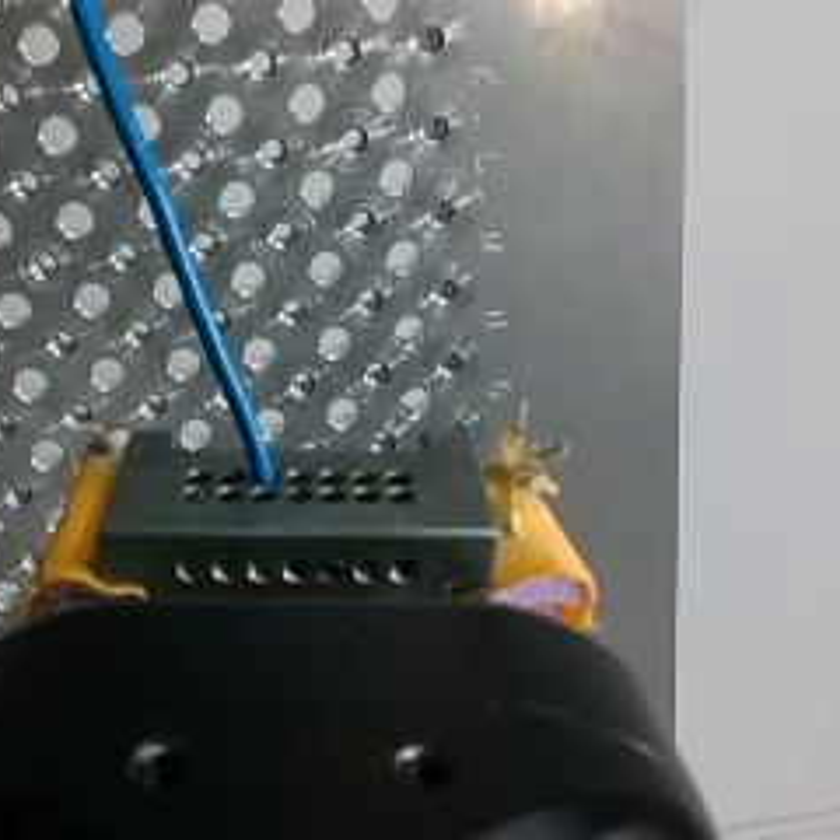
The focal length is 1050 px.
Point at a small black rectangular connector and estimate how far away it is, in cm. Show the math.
Pixel: (372, 523)
Edges: (106, 514), (488, 514)
Size in the image = 488 - 106 = 382 px
True size ~ 4.1 cm
Distance from the camera = focal length * true size / size in the image = 1050 * 4.1 / 382 = 11.3 cm
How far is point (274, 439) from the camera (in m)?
0.32
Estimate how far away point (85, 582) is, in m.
0.11
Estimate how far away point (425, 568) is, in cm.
11.2
